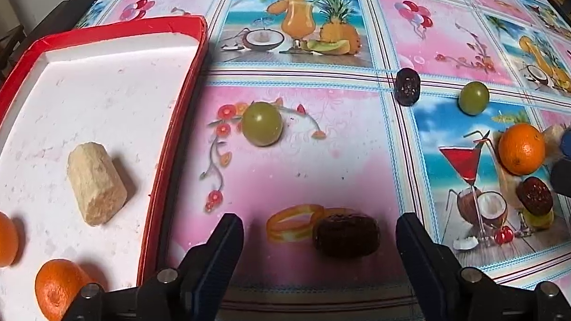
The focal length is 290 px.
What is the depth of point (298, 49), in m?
0.216
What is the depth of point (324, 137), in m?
0.175
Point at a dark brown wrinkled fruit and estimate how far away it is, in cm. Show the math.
Pixel: (342, 236)
Edges: (313, 236), (379, 236)
Size in pixels = 379 - 313 = 66 px
Actual size: about 3.1 cm
Depth = focal length * actual size / size in pixels = 290 * 3.1 / 66 = 13.6 cm
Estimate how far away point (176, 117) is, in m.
0.137
